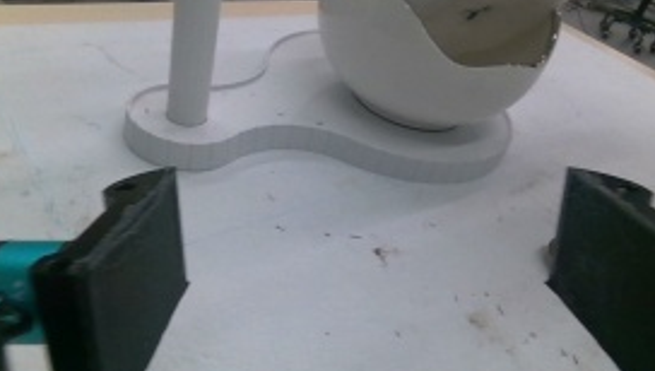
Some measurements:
What distance is there between pixel <34, 13> and pixel <326, 230>? Use centimeters. Roughly is fine. Reply in plain English.
Answer:
Looks like 25 cm.
I'd like the distance from the camera to pixel <381, 263>. Use centimeters. Roughly is fine. Reply in plain English.
Answer:
That's 24 cm.
I want to know how far pixel <34, 13> is from the camera. Use centimeters. Roughly is fine. Reply in plain English.
Answer:
About 34 cm from the camera.
the camera and pixel <326, 230> less than 10 cm apart?
Answer:
Nope
Can you tell how far pixel <75, 304> is from the camera? Use centimeters. Roughly is fine. Reply in plain English.
Answer:
Approximately 7 cm.
how about pixel <367, 85>, is it farther than 60 cm from the camera
Answer:
Nope
Q: distance between pixel <557, 338> and pixel <367, 85>? Use centimeters. Roughly is fine. Reply in plain English.
Answer:
I get 16 cm.
